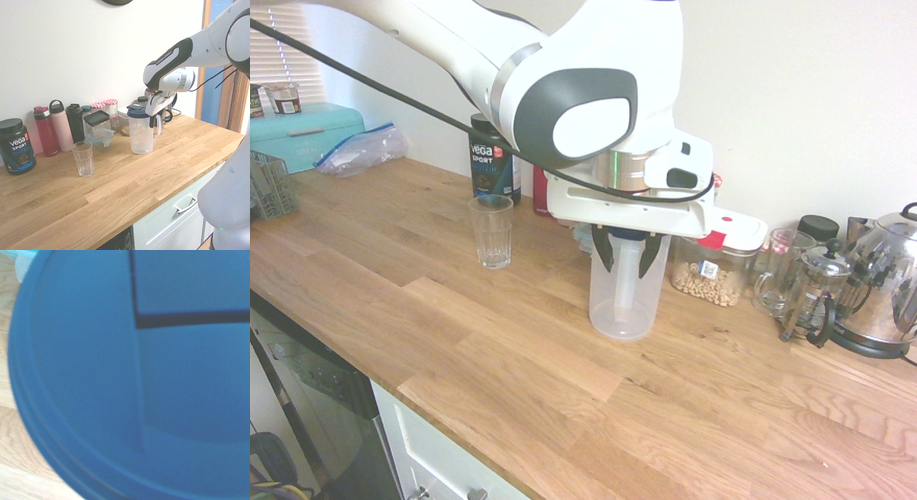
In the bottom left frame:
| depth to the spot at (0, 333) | 33.3 cm |
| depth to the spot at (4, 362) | 32.2 cm |
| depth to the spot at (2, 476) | 28.6 cm |
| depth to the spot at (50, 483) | 28.5 cm |
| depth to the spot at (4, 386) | 31.4 cm |
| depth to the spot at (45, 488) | 28.4 cm |
